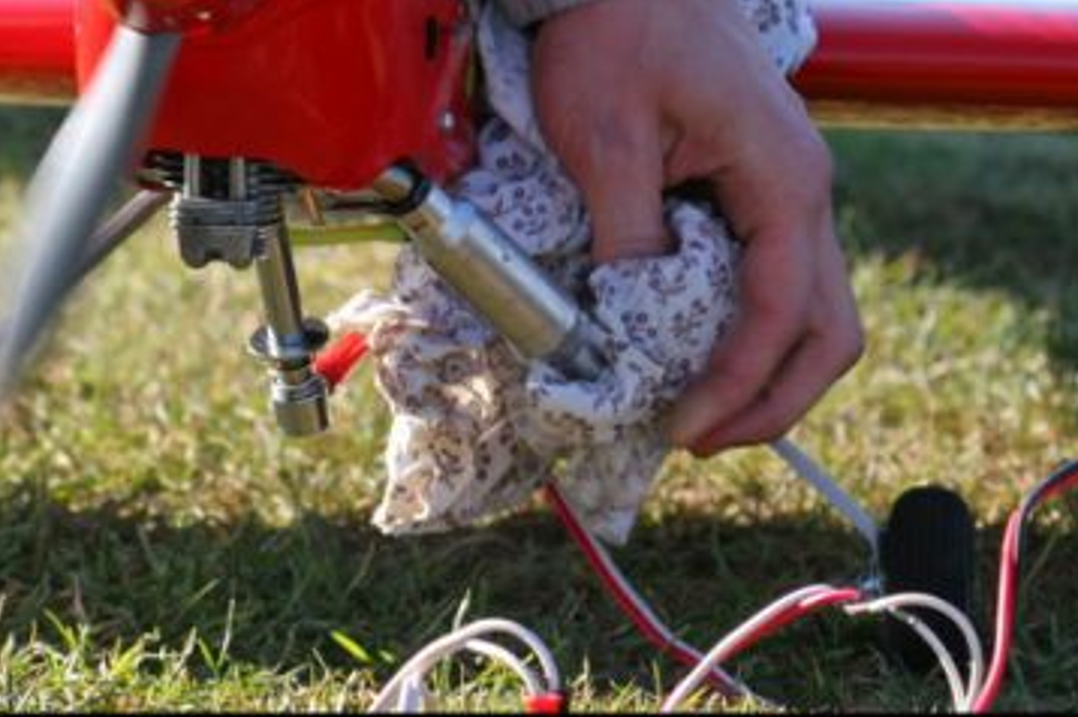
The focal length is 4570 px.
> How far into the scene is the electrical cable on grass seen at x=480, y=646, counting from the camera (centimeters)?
151.0cm
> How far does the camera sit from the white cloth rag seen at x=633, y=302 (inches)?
57.2in
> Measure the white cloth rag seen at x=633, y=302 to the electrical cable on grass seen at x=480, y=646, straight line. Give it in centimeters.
13.9cm
